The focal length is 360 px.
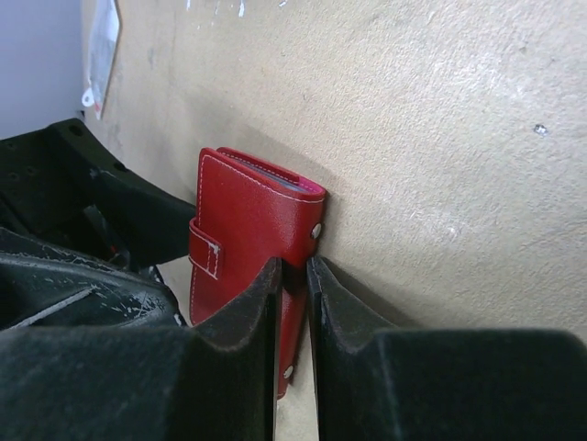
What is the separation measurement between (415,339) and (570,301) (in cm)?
7.1

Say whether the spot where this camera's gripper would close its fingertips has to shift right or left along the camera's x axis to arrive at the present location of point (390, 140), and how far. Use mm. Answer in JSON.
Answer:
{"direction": "right", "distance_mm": 30}

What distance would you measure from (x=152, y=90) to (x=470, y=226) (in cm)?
28.5

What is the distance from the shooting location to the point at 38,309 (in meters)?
0.16

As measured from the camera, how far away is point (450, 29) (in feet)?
0.32

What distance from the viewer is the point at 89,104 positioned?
0.49 metres

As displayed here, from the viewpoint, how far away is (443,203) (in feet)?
0.34

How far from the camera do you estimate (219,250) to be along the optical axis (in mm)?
170

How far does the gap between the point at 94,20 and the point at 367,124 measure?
0.45 meters

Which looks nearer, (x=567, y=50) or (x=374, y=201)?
(x=567, y=50)

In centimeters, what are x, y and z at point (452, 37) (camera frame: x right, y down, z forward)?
(4.1, -5.1, 9.6)

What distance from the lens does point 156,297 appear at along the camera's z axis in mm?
148

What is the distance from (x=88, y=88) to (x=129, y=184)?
1.333 feet

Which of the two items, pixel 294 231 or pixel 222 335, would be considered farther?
pixel 294 231

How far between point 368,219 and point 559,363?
3.80 inches

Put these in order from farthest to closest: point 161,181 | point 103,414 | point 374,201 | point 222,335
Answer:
point 161,181, point 374,201, point 222,335, point 103,414

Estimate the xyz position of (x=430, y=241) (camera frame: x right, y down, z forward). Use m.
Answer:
(0.040, 0.005, 0.109)

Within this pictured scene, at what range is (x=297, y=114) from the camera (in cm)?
15.2

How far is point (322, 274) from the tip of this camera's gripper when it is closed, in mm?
30

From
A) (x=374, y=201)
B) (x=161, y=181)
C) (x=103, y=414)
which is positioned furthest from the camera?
(x=161, y=181)

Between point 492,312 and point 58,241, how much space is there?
0.21 meters

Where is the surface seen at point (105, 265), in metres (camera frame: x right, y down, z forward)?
(-0.082, 0.017, 0.150)

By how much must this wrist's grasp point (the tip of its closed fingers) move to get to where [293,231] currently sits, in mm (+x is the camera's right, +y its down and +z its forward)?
(-1, -13, -11)

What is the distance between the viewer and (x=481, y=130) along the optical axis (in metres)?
0.09

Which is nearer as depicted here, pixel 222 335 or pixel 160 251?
pixel 222 335

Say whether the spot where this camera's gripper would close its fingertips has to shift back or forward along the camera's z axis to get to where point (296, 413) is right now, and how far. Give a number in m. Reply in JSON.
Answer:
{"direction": "forward", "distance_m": 0.029}

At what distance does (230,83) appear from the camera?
0.635ft
